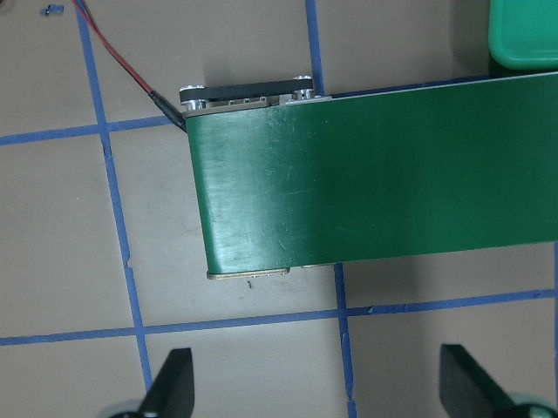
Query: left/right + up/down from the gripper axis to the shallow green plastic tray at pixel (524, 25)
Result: Right: 228mm, up: 213mm.
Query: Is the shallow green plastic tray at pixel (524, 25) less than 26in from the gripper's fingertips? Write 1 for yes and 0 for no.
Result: 1
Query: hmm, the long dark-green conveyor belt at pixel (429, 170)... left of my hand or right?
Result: Right.
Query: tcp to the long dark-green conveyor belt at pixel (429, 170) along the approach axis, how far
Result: 212mm.
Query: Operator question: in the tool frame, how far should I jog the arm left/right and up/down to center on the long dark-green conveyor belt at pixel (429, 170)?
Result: Right: 118mm, up: 70mm.
